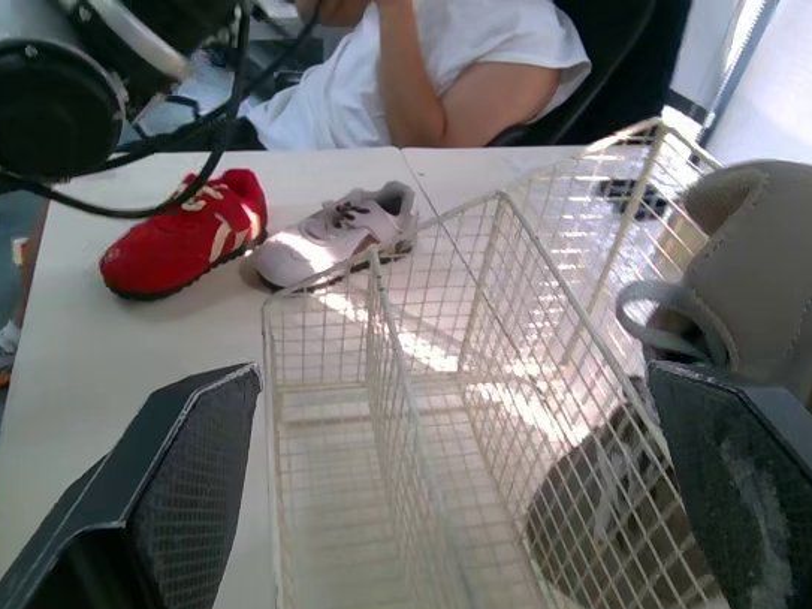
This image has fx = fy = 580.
### Please tell me how long the small red shoe at pixel (169, 250) is.
Approx. 15.5 cm

### Would the small red shoe at pixel (169, 250) make it through a 3 cm-wide passage? True or false?
False

